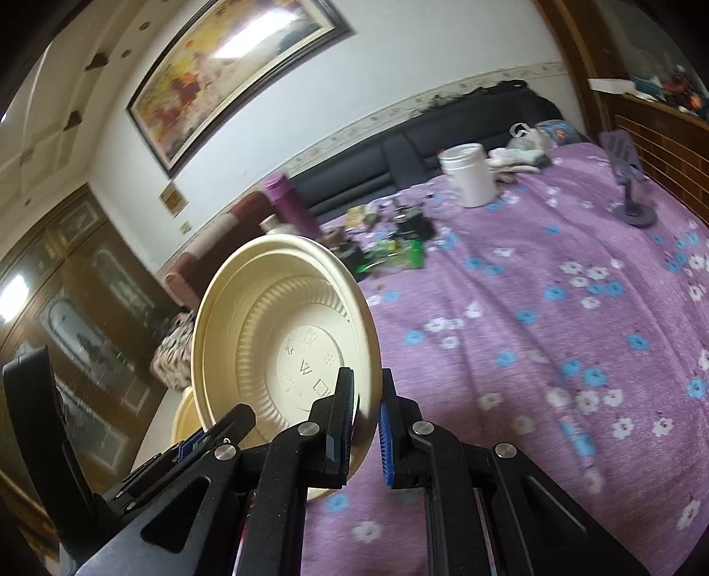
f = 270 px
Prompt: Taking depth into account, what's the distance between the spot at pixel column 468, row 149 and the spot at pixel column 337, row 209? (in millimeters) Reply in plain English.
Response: It's about 1217 millimetres.

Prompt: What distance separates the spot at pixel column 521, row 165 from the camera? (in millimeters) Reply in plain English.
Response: Roughly 444 millimetres from the viewpoint.

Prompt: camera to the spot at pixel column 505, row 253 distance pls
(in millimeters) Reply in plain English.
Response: Estimated at 329 millimetres.

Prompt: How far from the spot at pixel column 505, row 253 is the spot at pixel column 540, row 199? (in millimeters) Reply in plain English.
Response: They're about 162 millimetres apart.

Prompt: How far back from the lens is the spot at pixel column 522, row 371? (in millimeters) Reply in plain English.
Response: 216 millimetres.

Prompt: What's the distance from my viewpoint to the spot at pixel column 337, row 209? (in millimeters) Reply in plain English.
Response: Somewhere near 1548 millimetres.

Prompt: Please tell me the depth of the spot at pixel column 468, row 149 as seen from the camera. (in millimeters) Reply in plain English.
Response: Somewhere near 413 millimetres.

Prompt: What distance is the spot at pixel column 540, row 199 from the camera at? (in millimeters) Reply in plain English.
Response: Maybe 369 millimetres.

